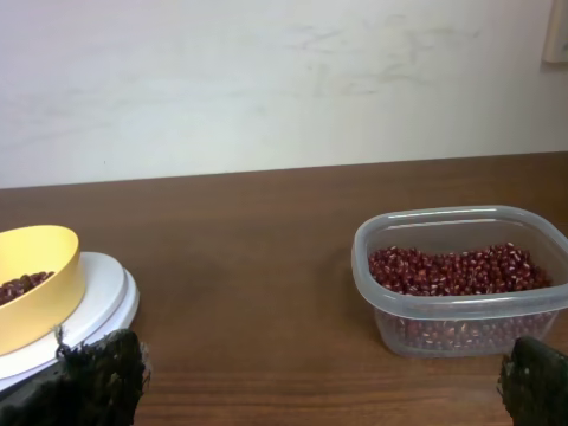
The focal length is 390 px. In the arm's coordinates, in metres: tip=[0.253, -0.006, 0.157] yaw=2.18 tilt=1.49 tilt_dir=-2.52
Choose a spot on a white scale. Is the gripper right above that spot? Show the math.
White scale: pixel (103, 314)
Spot straight below the gripper: below the picture
Offset right in the picture ≈ -0.194 m
Offset up in the picture ≈ 0.161 m
Picture right, in the arm's axes = (cos(yaw), sin(yaw)) = (cos(2.18), sin(2.18)) = (-0.572, 0.820)
Picture up, in the arm's axes = (-sin(yaw), cos(yaw)) = (-0.820, -0.572)
Move = offset right × picture right + offset up × picture up = -0.194 × (-0.572, 0.820) + 0.161 × (-0.820, -0.572) = (-0.021, -0.251) m
New position = tip + move = (0.253, -0.006) + (-0.021, -0.251) = (0.232, -0.257) m
Distance to move = √((-0.021)² + (-0.251)²) = 0.252 m
Lined up (within 0.02 m)? 0.252 ≥ 0.02, so no
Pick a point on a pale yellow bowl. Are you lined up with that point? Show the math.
Pale yellow bowl: pixel (36, 249)
Spot straight below the gripper: below the picture
Offset right in the picture ≈ -0.269 m
Offset up in the picture ≈ 0.209 m
Picture right, in the arm's axes = (cos(yaw), sin(yaw)) = (cos(2.18), sin(2.18)) = (-0.572, 0.820)
Picture up, in the arm's axes = (-sin(yaw), cos(yaw)) = (-0.820, -0.572)
Move = offset right × picture right + offset up × picture up = -0.269 × (-0.572, 0.820) + 0.209 × (-0.820, -0.572) = (-0.018, -0.340) m
New position = tip + move = (0.253, -0.006) + (-0.018, -0.340) = (0.235, -0.346) m
Distance to move = √((-0.018)² + (-0.340)²) = 0.340 m
Lined up (within 0.02 m)? 0.340 ≥ 0.02, so no
